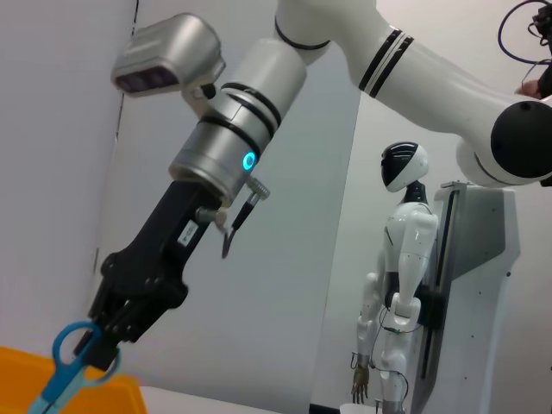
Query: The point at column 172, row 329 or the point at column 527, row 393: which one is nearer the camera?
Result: point at column 172, row 329
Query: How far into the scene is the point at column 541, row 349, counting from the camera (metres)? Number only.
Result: 2.79
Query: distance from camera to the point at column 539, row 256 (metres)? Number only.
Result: 2.77
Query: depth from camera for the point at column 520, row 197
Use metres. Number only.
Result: 2.77
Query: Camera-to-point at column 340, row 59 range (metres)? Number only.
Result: 0.88
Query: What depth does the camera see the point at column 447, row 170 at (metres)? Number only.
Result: 2.76
